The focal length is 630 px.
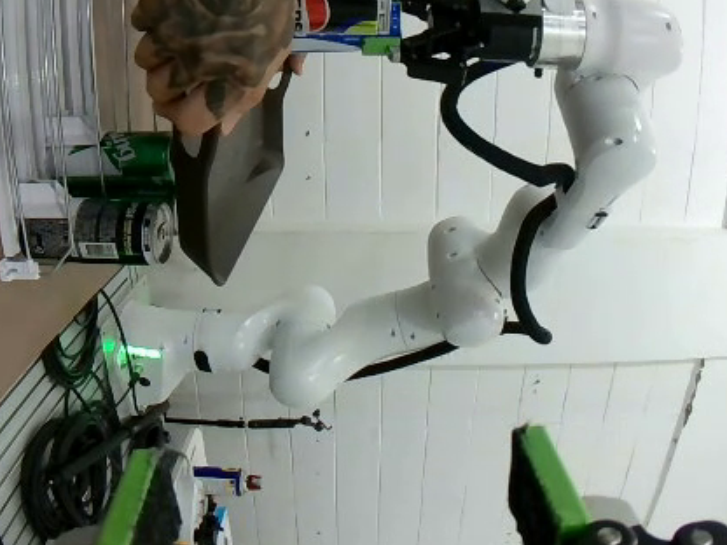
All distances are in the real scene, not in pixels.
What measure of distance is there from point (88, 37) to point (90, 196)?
7.80 inches

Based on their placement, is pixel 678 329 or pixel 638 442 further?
pixel 638 442

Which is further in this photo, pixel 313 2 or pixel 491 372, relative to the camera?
pixel 491 372

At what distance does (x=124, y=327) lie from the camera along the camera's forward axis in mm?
1074

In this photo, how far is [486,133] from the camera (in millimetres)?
2138

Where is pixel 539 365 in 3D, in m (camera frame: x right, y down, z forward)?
(0.709, 0.379, 2.476)

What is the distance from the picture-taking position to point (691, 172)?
7.112 ft

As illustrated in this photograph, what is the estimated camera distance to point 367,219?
7.310 ft

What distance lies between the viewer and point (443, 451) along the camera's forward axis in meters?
2.659

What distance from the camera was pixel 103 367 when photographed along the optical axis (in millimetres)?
1023

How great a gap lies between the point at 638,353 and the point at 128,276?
2.060 metres

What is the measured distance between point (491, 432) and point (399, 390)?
460mm

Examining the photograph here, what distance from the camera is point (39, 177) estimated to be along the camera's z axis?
1.803 feet

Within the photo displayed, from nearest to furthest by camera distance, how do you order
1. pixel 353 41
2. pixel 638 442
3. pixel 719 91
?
pixel 353 41
pixel 719 91
pixel 638 442

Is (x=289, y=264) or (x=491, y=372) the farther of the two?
(x=491, y=372)

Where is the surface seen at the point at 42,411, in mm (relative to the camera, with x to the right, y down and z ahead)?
(-466, 205, 827)

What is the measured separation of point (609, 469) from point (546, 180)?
2.421 metres

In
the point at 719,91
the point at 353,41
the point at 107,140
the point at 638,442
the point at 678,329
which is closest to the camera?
the point at 107,140

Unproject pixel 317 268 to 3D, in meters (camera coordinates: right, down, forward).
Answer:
(-0.166, -0.015, 2.266)

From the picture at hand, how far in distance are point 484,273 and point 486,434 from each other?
6.376 feet

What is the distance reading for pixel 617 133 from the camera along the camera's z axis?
2.016 feet

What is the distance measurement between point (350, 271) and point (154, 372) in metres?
1.239

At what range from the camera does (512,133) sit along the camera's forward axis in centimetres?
213.6
